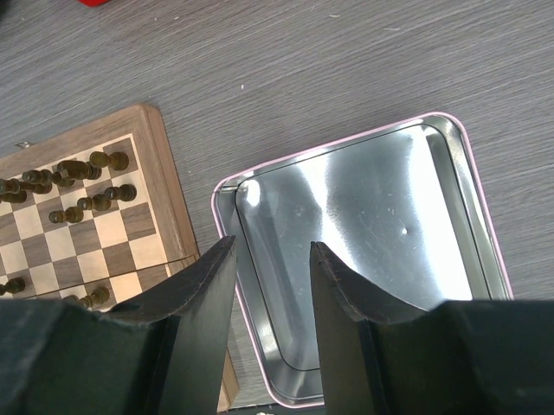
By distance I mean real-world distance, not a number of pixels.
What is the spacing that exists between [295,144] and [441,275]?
0.528 ft

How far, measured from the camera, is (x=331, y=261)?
116 millimetres

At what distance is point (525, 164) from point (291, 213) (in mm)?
185

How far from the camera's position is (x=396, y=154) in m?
0.272

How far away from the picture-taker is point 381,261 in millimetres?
282

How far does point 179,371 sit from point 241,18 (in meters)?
0.303

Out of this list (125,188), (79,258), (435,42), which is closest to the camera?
(435,42)

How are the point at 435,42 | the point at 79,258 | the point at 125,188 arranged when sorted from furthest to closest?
the point at 79,258
the point at 125,188
the point at 435,42

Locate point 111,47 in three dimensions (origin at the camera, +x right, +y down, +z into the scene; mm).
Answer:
(-162, -155, 325)

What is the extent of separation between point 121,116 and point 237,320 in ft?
0.703

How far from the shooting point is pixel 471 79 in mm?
258

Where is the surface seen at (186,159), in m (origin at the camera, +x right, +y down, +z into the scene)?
(-0.086, -0.045, 0.317)

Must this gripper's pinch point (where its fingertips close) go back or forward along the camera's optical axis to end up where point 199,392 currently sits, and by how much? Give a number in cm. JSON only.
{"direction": "back", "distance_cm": 6.8}

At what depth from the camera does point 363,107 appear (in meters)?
0.278

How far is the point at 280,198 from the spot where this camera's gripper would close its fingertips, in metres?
0.150

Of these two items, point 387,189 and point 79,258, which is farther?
point 79,258

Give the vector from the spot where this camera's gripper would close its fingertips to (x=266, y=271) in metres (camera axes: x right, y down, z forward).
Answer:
(-0.008, 0.040, 0.157)

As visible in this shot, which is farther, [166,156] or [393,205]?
[166,156]

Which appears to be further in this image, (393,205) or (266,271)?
(266,271)

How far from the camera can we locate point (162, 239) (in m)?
0.300

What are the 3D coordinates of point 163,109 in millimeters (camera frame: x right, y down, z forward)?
(-109, -92, 318)

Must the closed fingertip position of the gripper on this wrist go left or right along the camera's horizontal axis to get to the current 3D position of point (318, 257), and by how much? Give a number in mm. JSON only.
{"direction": "right", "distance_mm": 18}

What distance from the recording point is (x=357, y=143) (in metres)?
0.278

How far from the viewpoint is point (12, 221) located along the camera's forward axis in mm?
339

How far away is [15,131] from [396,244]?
1.324 feet

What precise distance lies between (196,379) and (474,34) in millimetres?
299

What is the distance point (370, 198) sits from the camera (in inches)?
11.01
